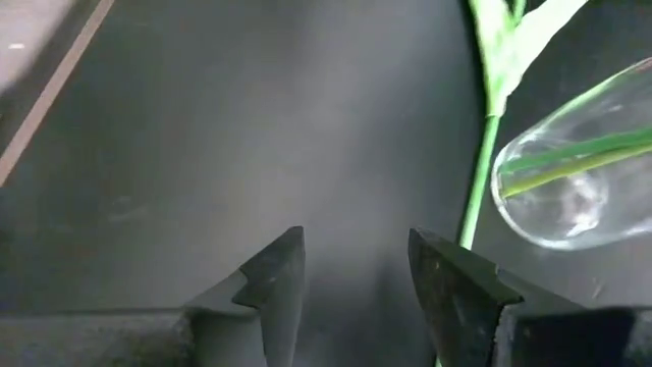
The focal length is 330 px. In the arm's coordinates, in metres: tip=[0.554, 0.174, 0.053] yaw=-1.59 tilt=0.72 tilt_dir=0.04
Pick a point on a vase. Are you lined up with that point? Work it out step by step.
Vase: at (576, 174)
Where the gripper would land if it went straight down: (359, 260)
Gap right in the picture ≈ 0.082 m
Gap up in the picture ≈ 0.026 m
Picture right, in the arm's axes = (cos(yaw), sin(yaw)) = (cos(-1.59), sin(-1.59)) = (-0.019, -1.000)
Picture up, in the arm's axes = (-sin(yaw), cos(yaw)) = (1.000, -0.019)
Move = gap right × picture right + gap up × picture up = 0.082 × (-0.019, -1.000) + 0.026 × (1.000, -0.019) = (0.024, -0.082) m
Goal = tip + move = (0.554, 0.174) + (0.024, -0.082) = (0.578, 0.092) m
Distance to move = √(0.024² + (-0.082)²) = 0.085 m
Lined up (within 0.02 m)? 0.085 ≥ 0.02, so no
